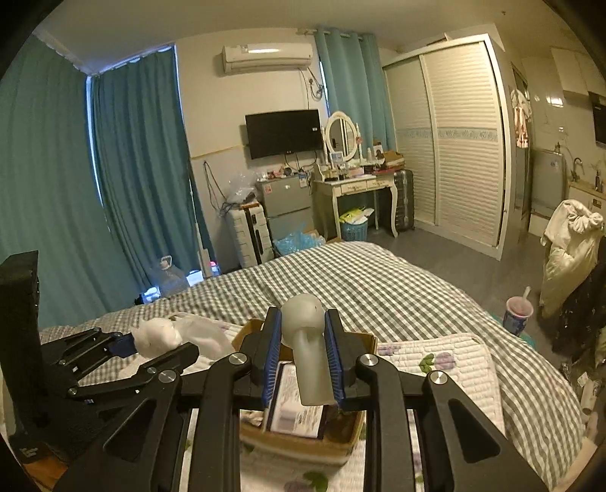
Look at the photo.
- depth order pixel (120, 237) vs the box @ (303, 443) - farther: Pixel (120, 237)
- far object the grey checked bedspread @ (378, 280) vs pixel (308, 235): Pixel (308, 235)
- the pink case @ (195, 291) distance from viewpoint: Pink case not found
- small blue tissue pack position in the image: Not in frame
